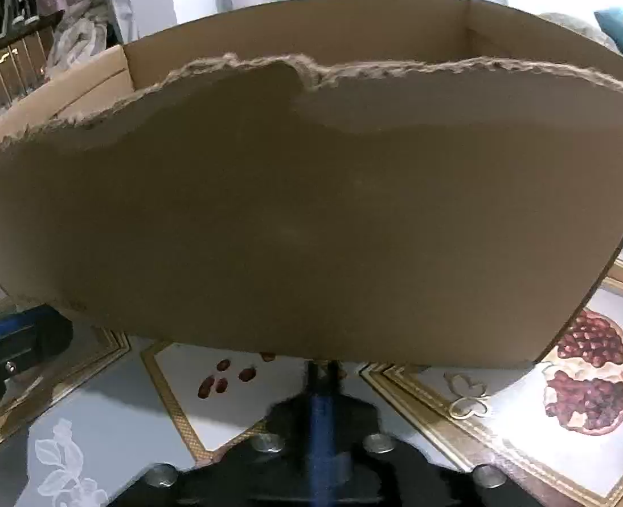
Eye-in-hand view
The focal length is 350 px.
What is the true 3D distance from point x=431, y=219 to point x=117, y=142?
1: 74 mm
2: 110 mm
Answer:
1: 74 mm
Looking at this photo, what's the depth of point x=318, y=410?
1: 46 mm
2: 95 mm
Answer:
2: 95 mm
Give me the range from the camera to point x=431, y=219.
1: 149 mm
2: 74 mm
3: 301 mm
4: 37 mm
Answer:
2: 74 mm
